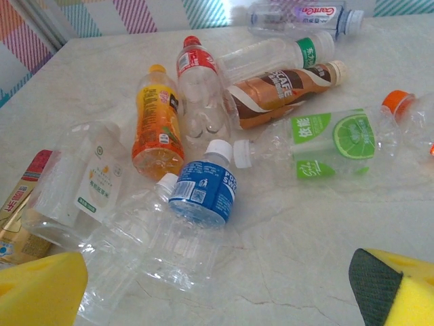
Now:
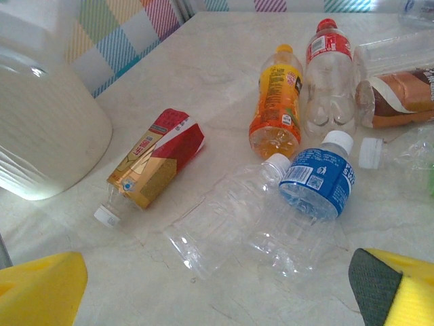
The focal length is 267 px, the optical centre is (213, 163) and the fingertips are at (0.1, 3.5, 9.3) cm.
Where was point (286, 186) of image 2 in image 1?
[174, 203]
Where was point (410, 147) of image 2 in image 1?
[270, 142]
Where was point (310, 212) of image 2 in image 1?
[198, 225]
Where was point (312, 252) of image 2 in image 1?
[206, 263]
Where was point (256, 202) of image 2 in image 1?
[147, 227]
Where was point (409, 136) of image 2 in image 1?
[269, 132]
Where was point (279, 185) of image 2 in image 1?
[168, 203]
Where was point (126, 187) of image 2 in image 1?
[1, 252]
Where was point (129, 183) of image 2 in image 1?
[5, 246]
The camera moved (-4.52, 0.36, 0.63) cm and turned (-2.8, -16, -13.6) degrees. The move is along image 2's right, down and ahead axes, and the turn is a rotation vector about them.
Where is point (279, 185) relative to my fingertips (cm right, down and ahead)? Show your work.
Match in image 1: (168, 203)
Lens distortion: small
Corrected for the turn = (168, 203) rotated by (2.8, 16, 13.6) degrees = (236, 187)
Parallax in x = 236 - 279 = -43 px
Pixels from centre = 236 - 213 = 23 px
Depth = (focal length * move right - pixels from centre * move ahead) / parallax = (267 * (-4.52) - 23 * 0.63) / (-43) = (-1206.84 - 14.49) / (-43) = -1221.33 / (-43) = 28.4 cm
Right of the camera = (x - centre x) * depth / focal length = (279 - 213) * 28.4 / 267 = 7.0 cm
Down from the camera = (y - centre y) * depth / focal length = (185 - 163) * 28.4 / 267 = 2.3 cm
Offset = (right, down, depth) - fingertips = (7.0, 2.3, 28.4) - (0.1, 3.5, 9.3) = (6.9, -1.2, 19.1) cm
If I closed now, would that point be between the fingertips? no
